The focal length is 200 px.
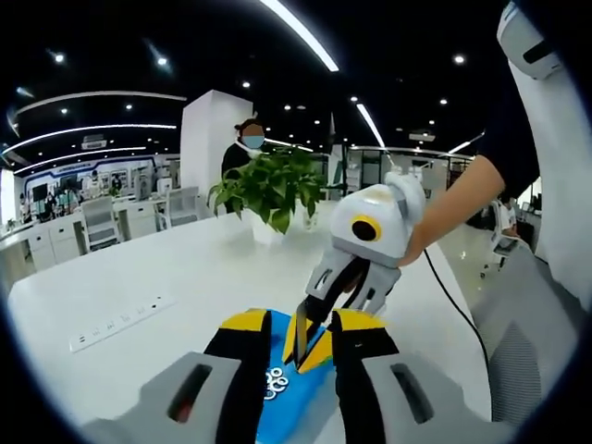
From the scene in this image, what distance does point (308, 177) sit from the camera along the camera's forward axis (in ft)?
1.979

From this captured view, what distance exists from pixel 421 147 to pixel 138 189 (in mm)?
6814

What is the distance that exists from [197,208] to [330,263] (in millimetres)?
2664

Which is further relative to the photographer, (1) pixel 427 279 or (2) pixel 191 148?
(2) pixel 191 148

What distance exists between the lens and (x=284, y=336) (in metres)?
0.253

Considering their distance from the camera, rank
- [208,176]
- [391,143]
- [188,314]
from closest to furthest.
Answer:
[188,314]
[208,176]
[391,143]

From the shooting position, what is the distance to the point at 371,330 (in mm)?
80

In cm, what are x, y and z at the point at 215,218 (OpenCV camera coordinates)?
(-49.1, -2.3, 106.9)

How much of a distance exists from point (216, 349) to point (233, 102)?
385.9cm

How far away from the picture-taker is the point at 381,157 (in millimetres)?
5090

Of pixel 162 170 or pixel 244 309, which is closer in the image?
pixel 244 309

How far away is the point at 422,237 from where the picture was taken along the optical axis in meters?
0.208

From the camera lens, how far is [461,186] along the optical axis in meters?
0.191

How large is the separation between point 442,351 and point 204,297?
448 mm

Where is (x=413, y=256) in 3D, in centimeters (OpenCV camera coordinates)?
(14.2, 4.2, 21.2)

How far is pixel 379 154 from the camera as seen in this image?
506.3 centimetres

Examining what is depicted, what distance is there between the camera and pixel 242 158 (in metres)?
1.393
